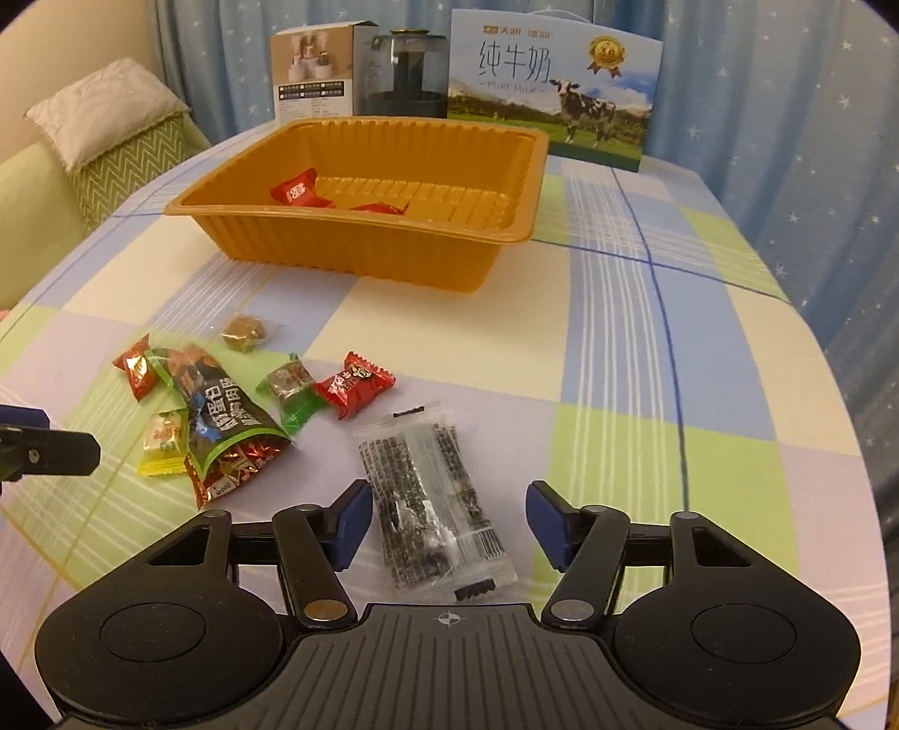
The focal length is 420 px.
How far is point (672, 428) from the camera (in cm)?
21.2
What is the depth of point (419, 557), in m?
0.145
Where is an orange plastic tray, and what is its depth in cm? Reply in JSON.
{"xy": [470, 181], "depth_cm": 37.6}
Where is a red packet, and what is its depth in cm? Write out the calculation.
Pixel: (360, 381)
Opposite edges: (343, 368), (370, 402)
Span in pixels = √((370 − 343)² + (402 − 368)²) = 43 px
True span ≈ 2.2 cm
Distance = focal length × true span ÷ span in pixels = 420 × 2.2 ÷ 43 = 21.5 cm
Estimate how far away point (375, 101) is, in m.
0.489
